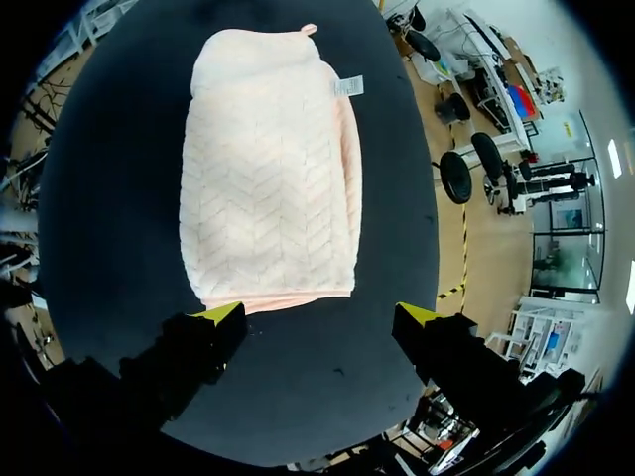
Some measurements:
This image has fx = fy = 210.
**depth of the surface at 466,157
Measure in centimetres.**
roughly 96 cm

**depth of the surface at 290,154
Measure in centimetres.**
roughly 19 cm

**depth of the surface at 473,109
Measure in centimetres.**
roughly 160 cm

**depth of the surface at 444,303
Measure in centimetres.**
roughly 127 cm

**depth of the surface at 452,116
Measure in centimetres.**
roughly 123 cm

